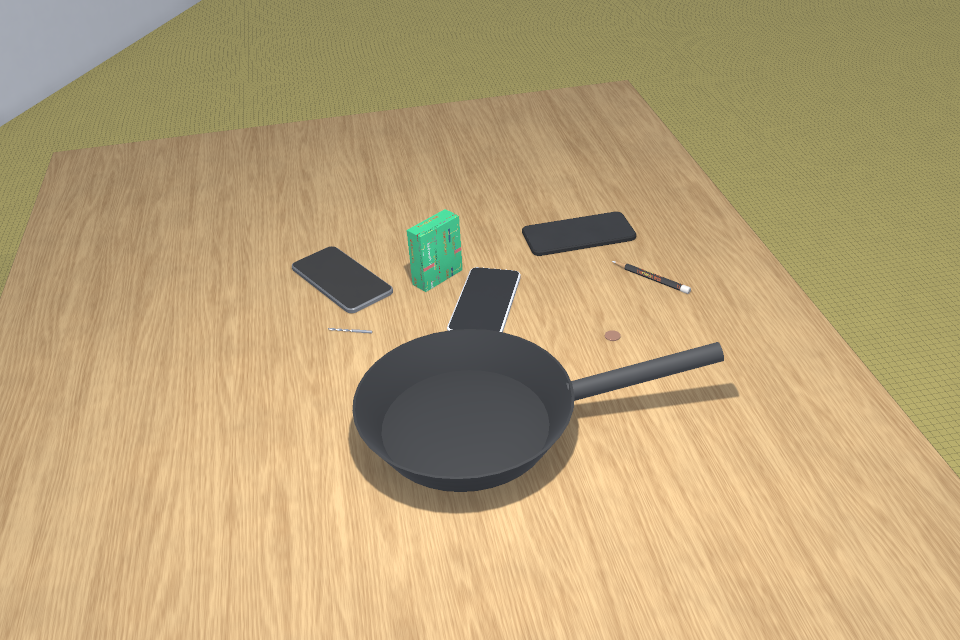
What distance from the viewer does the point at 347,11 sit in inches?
169.32

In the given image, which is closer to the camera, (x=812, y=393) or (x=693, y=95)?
(x=812, y=393)

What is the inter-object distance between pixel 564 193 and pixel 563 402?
51.2cm

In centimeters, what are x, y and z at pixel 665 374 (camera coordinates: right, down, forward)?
(20.2, 5.9, 101.8)

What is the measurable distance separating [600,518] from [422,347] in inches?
11.90

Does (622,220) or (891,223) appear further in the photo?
(891,223)

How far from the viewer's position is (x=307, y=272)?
1.285 metres

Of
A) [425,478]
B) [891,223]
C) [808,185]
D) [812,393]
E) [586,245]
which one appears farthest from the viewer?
[808,185]

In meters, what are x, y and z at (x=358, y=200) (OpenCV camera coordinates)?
(-0.189, -0.186, 1.454)

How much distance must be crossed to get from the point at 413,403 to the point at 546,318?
224 mm

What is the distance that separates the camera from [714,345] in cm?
101.6

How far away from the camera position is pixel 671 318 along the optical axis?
1179 millimetres

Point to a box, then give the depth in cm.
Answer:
[435,250], 122.8 cm

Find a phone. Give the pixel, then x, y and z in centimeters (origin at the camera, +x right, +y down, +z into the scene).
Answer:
(485, 300), at (0.7, -2.5, 121.4)

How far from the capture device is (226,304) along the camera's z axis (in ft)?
4.093

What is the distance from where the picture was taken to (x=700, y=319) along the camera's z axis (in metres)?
1.175

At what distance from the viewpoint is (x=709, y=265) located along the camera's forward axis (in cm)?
126.9

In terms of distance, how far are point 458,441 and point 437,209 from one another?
50.5cm

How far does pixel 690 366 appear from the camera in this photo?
3.330ft
